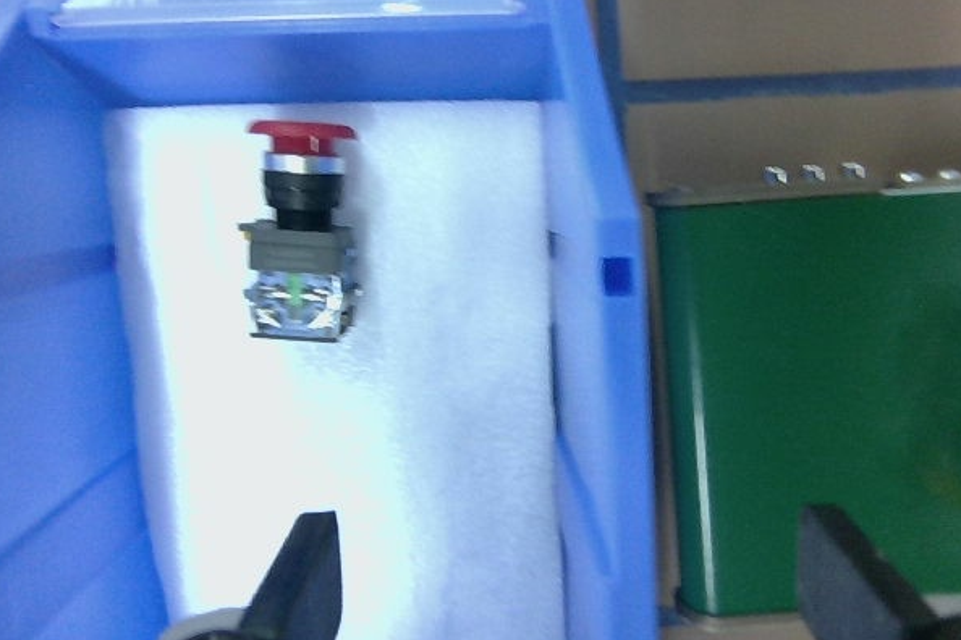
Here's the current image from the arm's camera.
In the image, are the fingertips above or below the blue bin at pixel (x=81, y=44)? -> below
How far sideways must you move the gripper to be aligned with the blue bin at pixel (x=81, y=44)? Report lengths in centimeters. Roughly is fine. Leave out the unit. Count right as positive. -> -16
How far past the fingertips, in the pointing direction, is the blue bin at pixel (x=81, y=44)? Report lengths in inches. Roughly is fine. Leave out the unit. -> 4
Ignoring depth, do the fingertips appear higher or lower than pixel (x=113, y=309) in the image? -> lower
